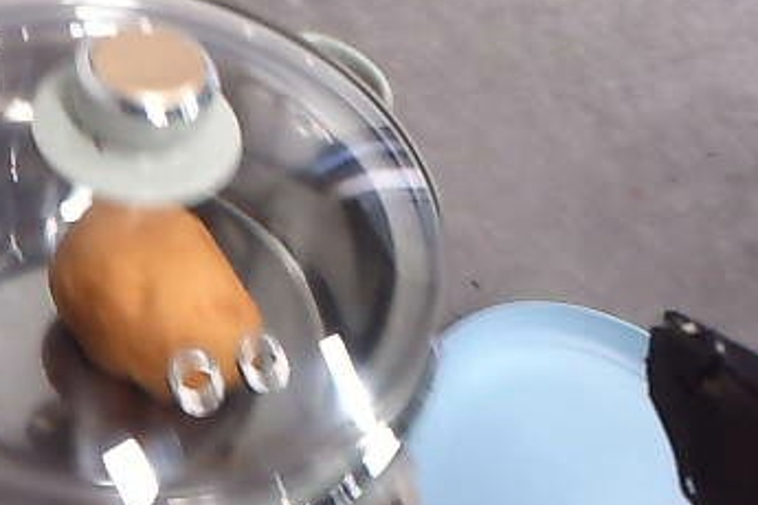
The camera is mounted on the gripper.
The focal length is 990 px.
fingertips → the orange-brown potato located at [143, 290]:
25.2 cm
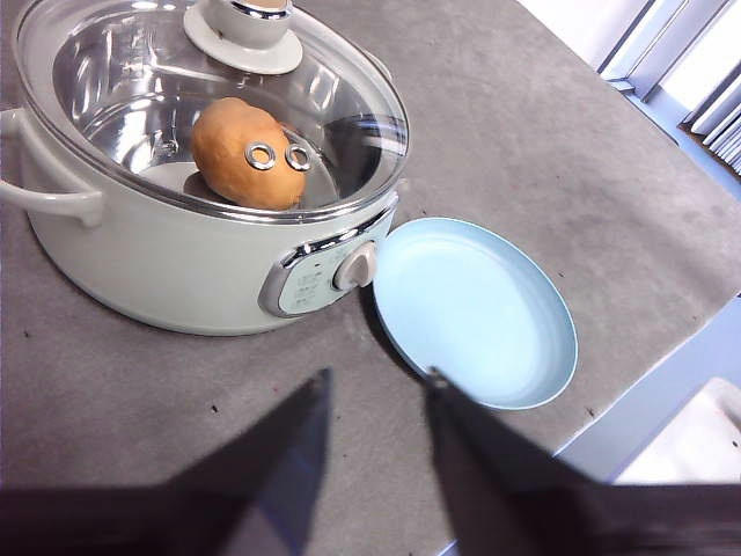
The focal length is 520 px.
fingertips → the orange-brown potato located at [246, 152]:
26.4 cm
